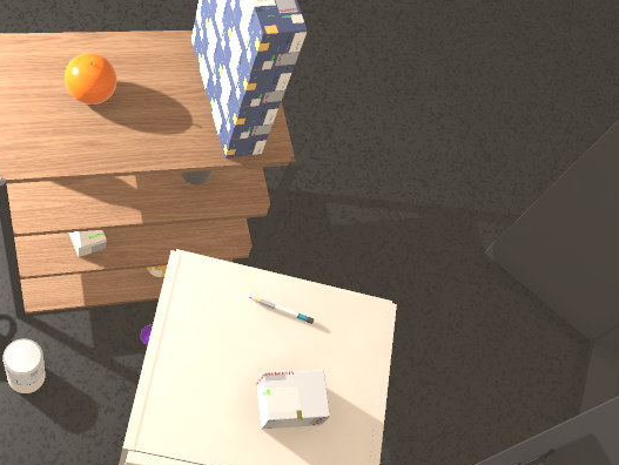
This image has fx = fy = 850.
Give the depth of the box at [293, 399] relative to the camera.
1.0 metres

Does point [291, 399] appear deeper in the image than point [387, 145]? True or false?
false

What's the depth of the can at [24, 365] in this frame?
1.4 metres

